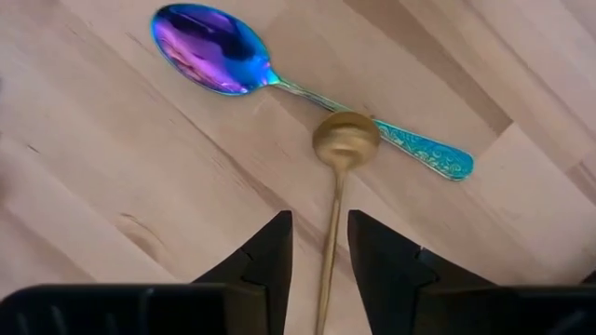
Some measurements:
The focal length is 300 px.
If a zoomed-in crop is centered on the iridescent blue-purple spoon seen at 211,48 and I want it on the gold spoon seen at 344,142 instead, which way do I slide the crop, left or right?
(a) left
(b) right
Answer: (b) right
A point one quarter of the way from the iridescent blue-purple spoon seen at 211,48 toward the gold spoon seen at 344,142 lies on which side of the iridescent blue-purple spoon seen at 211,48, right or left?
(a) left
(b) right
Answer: (b) right
